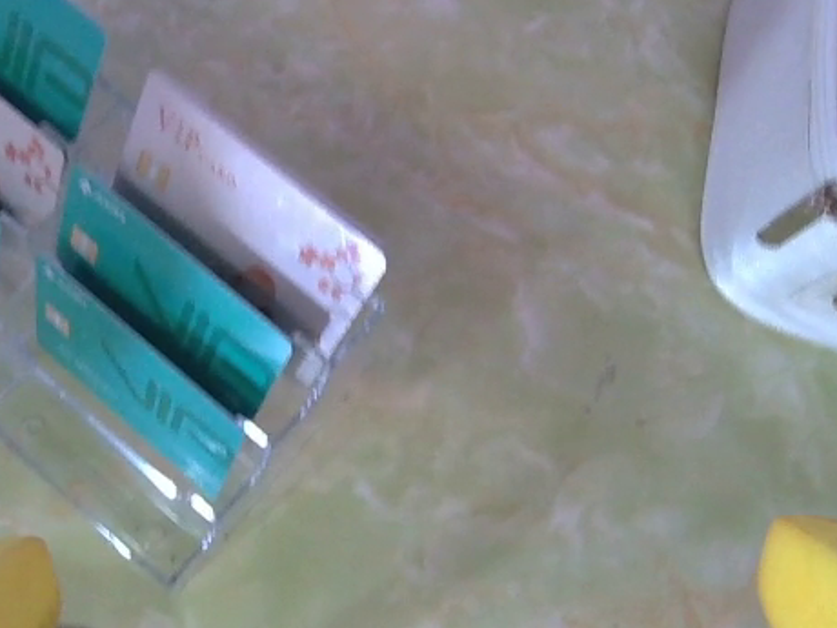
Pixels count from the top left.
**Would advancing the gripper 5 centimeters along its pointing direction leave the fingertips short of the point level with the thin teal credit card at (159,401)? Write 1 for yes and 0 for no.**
1

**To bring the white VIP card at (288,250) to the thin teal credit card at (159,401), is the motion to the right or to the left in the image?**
Left

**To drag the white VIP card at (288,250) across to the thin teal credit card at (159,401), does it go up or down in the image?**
Down

